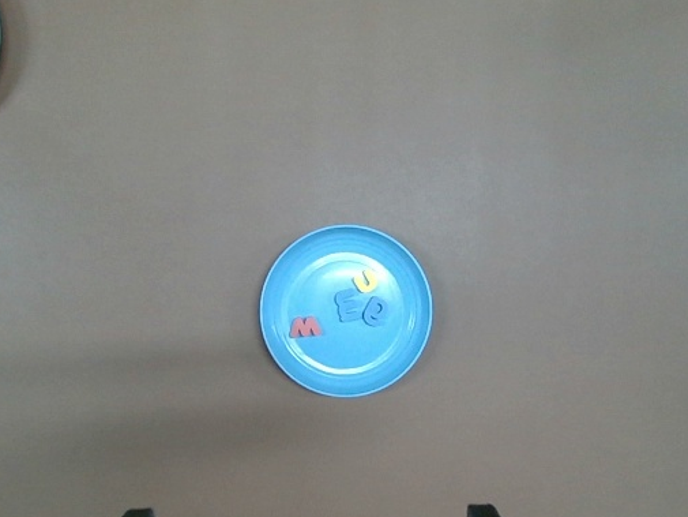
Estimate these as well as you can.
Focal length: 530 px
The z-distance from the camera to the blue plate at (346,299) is 62 cm.
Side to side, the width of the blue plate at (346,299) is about 20 cm.
